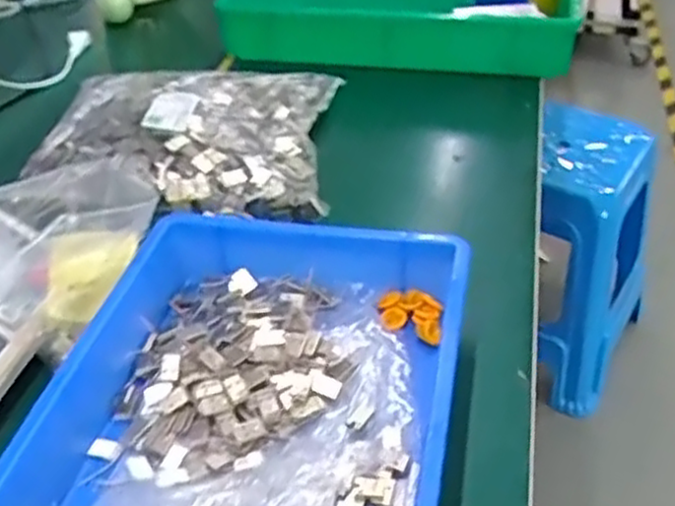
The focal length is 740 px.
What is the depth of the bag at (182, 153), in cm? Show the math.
Edge pixels: (21, 175), (327, 205)
Actual size ≈ 30.5 cm
Size in the image = sqrt((327 - 21)^2 + (205 - 175)^2) = 307 px
Distance from the camera = focal length * actual size / size in the image = 740 * 30.5 / 307 = 73.5 cm
